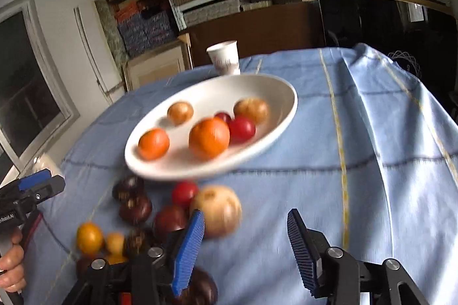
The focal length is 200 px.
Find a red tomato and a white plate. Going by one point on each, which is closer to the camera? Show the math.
Red tomato: pixel (242, 129), depth ≈ 22.5 cm
White plate: pixel (216, 94), depth ≈ 35.8 cm
Depths: 22.5 < 35.8
Answer: red tomato
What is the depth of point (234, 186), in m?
0.209
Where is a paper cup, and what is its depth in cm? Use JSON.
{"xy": [224, 54], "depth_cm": 40.9}
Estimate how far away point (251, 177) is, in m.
0.211
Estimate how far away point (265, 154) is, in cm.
23.2
